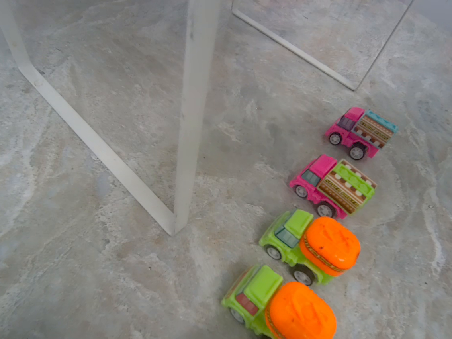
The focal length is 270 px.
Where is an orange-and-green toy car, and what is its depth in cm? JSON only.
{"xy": [287, 315], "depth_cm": 12.2}
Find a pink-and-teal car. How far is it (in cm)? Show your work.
Pixel: (362, 130)
Edges: (342, 115), (379, 149)
Size in the image = sqrt((379 - 342)^2 + (149 - 115)^2) = 50 px
Actual size: about 4.2 cm
Depth = focal length * actual size / size in the image = 270 * 4.2 / 50 = 22.7 cm
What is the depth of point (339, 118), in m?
0.26
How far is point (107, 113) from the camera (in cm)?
22.6
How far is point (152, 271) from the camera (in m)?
0.16
